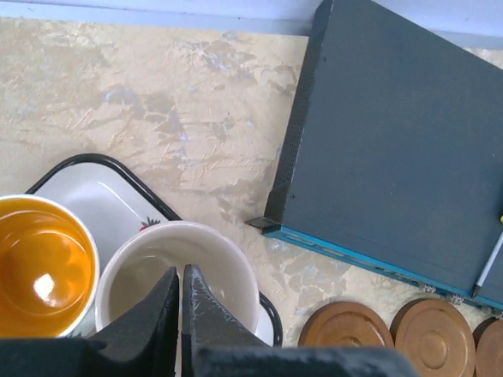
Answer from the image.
How far apart are the fingertips and the brown ringed coaster @ (345, 325)? (Unit: cm) Round it. Just the number.
Answer: 29
To get my fingers lined up with the tray @ (90, 180), which way and how far do I move sideways? (Unit: cm) Round it. Just the number. Count right as positive.
Answer: -9
Looking down the gripper's axis, how far ahead of the tips is the tray @ (90, 180)? (Unit: cm) Round it. Just the number.
Answer: 16
